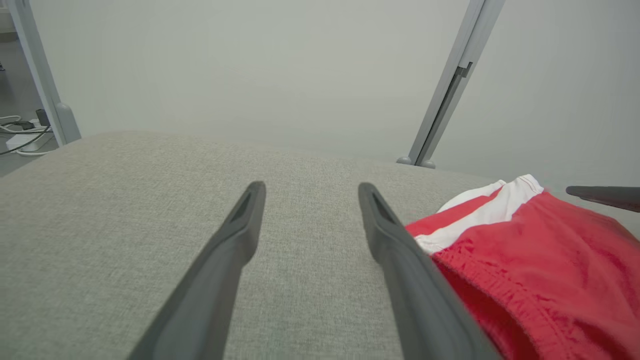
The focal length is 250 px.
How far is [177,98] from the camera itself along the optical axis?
64.3cm

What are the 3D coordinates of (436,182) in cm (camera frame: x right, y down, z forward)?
(16.4, 1.4, 34.1)

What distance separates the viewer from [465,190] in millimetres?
326

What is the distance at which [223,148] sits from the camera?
0.351 meters

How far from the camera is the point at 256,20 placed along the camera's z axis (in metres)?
0.537

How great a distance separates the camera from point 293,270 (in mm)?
187

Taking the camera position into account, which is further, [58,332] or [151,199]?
[151,199]

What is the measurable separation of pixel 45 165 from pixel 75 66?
54.4 cm

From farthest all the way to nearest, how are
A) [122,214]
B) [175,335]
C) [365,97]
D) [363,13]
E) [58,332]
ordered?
[365,97] → [363,13] → [122,214] → [58,332] → [175,335]

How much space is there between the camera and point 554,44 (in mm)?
520

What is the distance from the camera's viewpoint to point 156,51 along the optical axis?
22.94 inches

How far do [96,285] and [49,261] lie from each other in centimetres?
4.8

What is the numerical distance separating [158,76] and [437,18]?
2.218 feet

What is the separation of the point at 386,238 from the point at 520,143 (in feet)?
2.564

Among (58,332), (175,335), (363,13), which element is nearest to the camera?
(175,335)

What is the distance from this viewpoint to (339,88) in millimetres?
604

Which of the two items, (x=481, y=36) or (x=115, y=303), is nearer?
(x=115, y=303)

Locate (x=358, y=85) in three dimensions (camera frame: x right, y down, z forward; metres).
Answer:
(0.095, -0.211, 0.597)

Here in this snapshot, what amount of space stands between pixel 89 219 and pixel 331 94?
0.524 metres

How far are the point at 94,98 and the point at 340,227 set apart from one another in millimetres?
813

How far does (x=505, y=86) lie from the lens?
1.893ft

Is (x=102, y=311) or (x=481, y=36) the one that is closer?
(x=102, y=311)

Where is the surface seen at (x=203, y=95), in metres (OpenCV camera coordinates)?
(-0.301, -0.200, 0.634)
